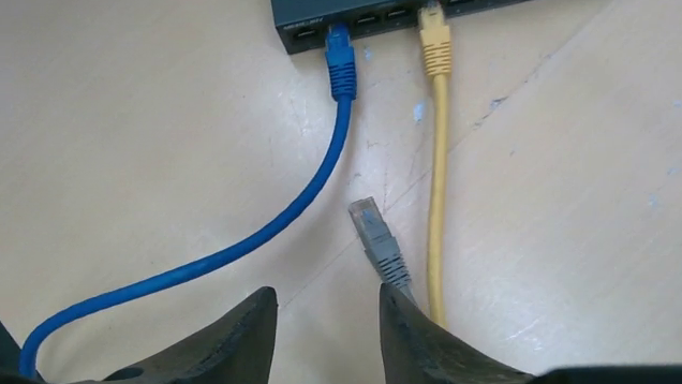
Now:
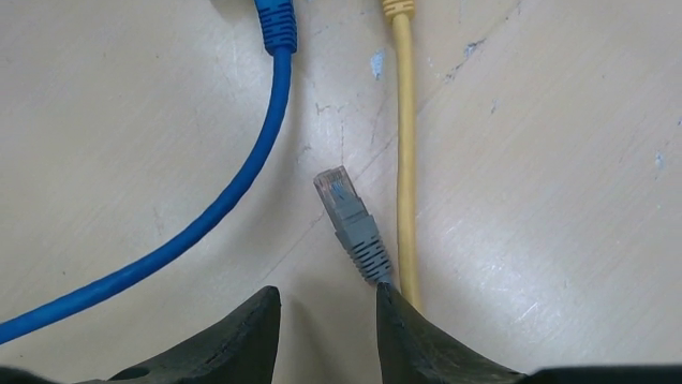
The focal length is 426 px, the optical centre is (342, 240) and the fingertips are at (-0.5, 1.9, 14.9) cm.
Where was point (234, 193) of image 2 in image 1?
[295, 209]
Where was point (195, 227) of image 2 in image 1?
[255, 238]
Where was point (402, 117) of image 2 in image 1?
[436, 154]
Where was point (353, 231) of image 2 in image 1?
[379, 249]
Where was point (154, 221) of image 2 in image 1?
[224, 229]
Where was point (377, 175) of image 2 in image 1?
[413, 200]
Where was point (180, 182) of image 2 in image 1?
[251, 197]
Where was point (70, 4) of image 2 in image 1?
[180, 56]
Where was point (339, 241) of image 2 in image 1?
[367, 257]
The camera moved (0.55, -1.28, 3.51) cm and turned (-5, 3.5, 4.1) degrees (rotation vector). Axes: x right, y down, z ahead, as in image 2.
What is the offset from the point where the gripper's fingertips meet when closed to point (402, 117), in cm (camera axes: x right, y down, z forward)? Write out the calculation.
Same point in image 1: (436, 154)
Lens distortion: small
With the camera's turn undone = (436, 154) rotated by (5, -3.5, -4.1) degrees = (403, 110)
Parallax in y = 110 - 117 = -7 px, too small to triangulate
Depth ~ 15.3 cm
Right of the camera = (x - centre x) * depth / focal length = (402 - 342) * 15.3 / 426 = 2.2 cm
Down from the camera = (y - centre y) * depth / focal length = (117 - 240) * 15.3 / 426 = -4.4 cm
Offset = (right, down, depth) - fingertips = (2.2, -4.4, 15.3) - (-0.5, 1.9, 14.9) = (2.7, -6.3, 0.4) cm
If I closed now, would that point be between the fingertips? no
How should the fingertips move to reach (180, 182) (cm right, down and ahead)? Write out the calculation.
Same point in image 1: (251, 197)
Lens distortion: small
With the camera's turn undone = (251, 197) rotated by (5, -3.5, -4.1) degrees = (218, 166)
Parallax in x = 218 - 180 = 38 px
Pixels from centre = 218 - 342 = -124 px
Depth = (focal length * move right - pixels from centre * move ahead) / parallax = (426 * 0.55 - (-124) * 3.51) / 38 = (234.3 - (-435.24)) / 38 = 669.54 / 38 = 17.6 cm
Right of the camera = (x - centre x) * depth / focal length = (180 - 342) * 17.6 / 426 = -6.7 cm
Down from the camera = (y - centre y) * depth / focal length = (182 - 240) * 17.6 / 426 = -2.4 cm
Offset = (right, down, depth) - fingertips = (-6.7, -2.4, 17.6) - (-0.5, 1.9, 14.9) = (-6.2, -4.3, 2.7) cm
If I closed now, would that point be between the fingertips? no
